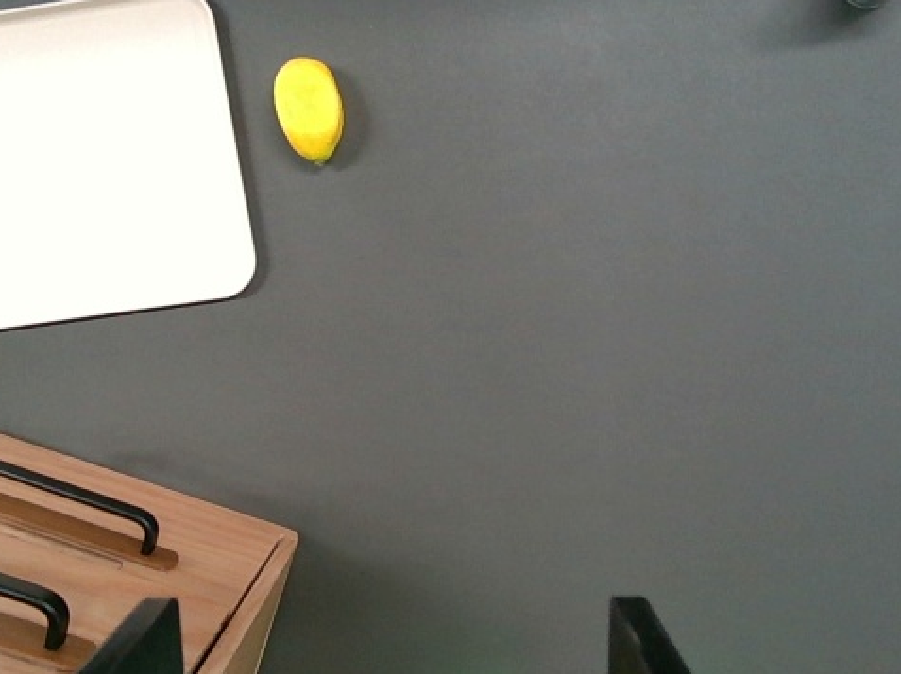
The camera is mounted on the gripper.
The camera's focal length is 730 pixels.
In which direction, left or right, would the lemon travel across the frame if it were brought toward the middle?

Right

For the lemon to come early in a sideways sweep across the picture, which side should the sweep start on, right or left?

Left

